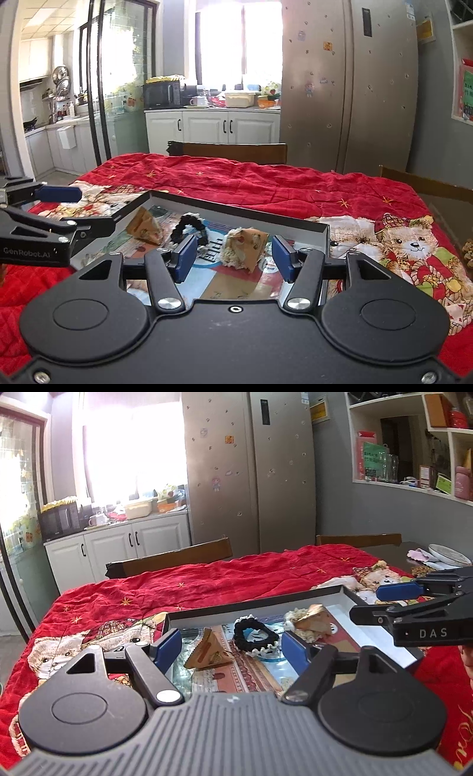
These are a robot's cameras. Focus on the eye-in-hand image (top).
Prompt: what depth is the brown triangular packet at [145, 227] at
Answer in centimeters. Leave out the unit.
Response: 29.9

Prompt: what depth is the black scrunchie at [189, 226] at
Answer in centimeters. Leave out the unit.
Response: 32.1

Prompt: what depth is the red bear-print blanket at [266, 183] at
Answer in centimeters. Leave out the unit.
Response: 50.2

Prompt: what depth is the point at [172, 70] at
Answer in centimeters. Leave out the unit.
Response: 212.9

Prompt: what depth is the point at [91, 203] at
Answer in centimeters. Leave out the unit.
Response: 42.1

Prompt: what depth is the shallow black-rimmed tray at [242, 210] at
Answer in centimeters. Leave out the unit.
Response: 33.9

